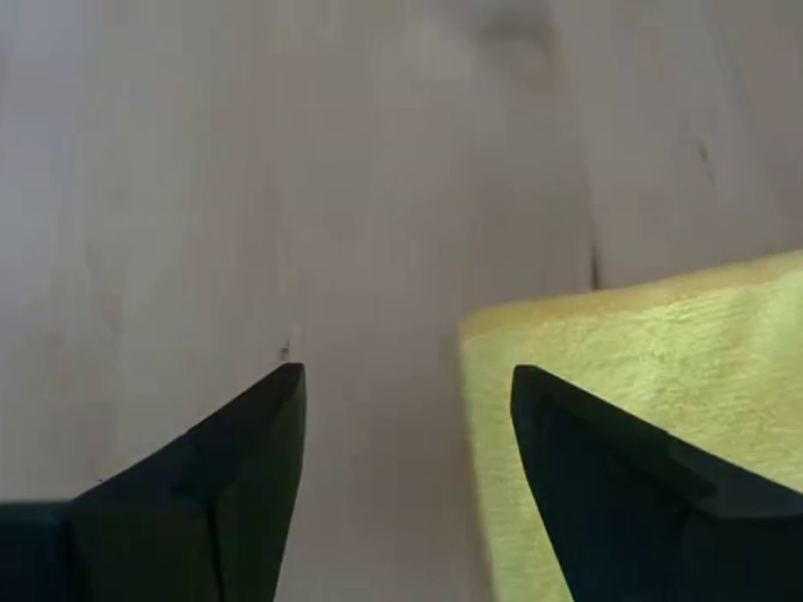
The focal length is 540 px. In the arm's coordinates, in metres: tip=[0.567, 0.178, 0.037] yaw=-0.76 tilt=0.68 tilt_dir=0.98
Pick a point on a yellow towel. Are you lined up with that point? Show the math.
Yellow towel: pixel (746, 352)
Going straight down, the gripper lands at: (423, 413)
Offset right in the picture ≈ 0.085 m
Offset up in the picture ≈ 0.014 m
Picture right, in the arm's axes = (cos(yaw), sin(yaw)) = (cos(-0.76), sin(-0.76)) = (0.725, -0.689)
Picture up, in the arm's axes = (-sin(yaw), cos(yaw)) = (0.689, 0.725)
Move = offset right · picture right + offset up · picture up = 0.085 · (0.725, -0.689) + 0.014 · (0.689, 0.725) = (0.071, -0.048) m
New position = tip + move = (0.567, 0.178) + (0.071, -0.048) = (0.638, 0.130) m
Length of the move = √(0.071² + (-0.048)²) = 0.086 m
Lined up (within 0.02 m)? 0.086 ≥ 0.02, so no
